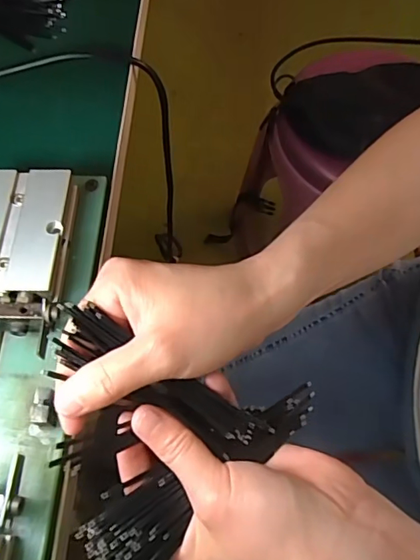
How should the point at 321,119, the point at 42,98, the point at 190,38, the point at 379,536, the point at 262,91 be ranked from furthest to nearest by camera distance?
1. the point at 262,91
2. the point at 190,38
3. the point at 321,119
4. the point at 42,98
5. the point at 379,536

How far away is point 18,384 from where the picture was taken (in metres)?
0.241

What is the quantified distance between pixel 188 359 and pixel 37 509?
3.69 inches

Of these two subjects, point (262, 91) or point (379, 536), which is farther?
point (262, 91)

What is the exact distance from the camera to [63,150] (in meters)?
0.322

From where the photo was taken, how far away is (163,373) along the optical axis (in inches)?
8.42

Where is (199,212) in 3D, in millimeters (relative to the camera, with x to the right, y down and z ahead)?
(-26, -157, 1112)

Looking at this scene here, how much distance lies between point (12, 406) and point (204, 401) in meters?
0.091

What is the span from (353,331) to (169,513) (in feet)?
0.889

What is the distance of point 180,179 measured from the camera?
1448 millimetres

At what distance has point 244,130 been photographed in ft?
4.840

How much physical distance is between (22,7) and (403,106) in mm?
482

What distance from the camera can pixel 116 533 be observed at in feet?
0.712

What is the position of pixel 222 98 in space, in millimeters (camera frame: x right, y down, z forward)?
(35, -528, 1401)

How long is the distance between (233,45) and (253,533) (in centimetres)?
138.3

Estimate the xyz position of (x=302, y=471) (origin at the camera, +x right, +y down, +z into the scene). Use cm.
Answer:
(4.1, 8.5, 23.0)

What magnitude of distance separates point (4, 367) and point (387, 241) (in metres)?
0.224

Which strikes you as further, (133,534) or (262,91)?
(262,91)

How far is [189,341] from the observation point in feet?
0.697

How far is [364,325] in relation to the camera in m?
0.447

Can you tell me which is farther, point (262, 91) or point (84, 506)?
point (262, 91)

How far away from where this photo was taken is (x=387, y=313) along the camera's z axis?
1.472ft

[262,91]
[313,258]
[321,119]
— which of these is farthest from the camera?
[262,91]
